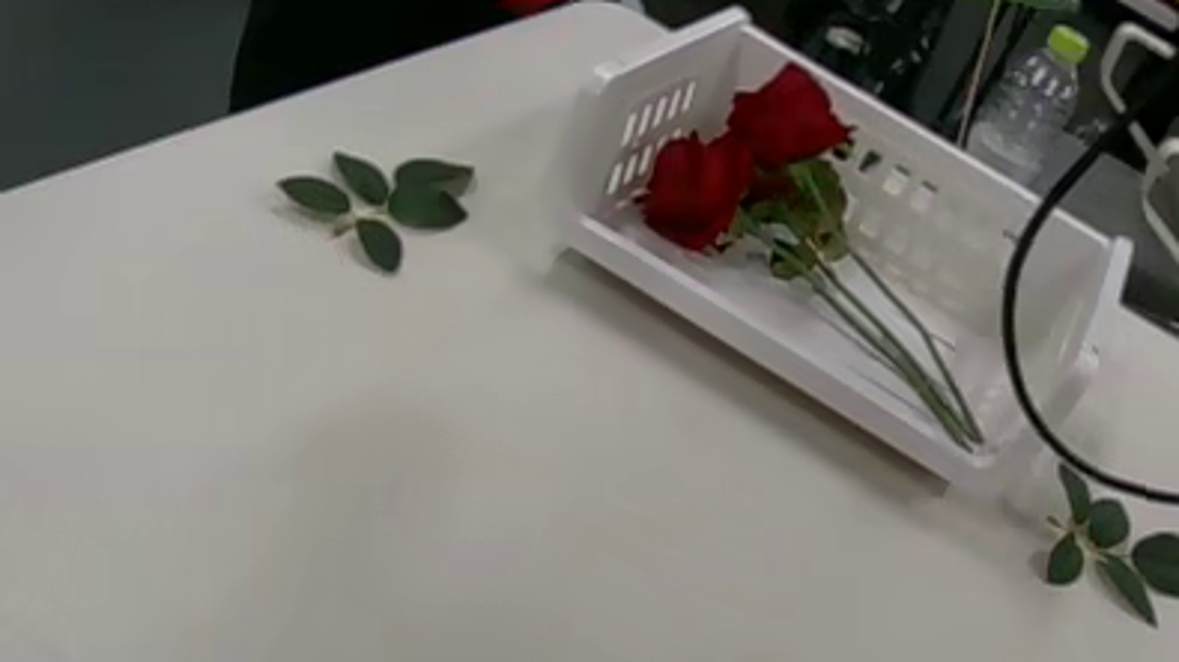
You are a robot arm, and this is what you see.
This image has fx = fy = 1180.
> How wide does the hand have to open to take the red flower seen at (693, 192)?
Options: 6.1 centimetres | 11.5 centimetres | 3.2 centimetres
6.1 centimetres
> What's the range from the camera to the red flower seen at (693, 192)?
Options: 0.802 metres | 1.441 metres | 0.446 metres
0.802 metres
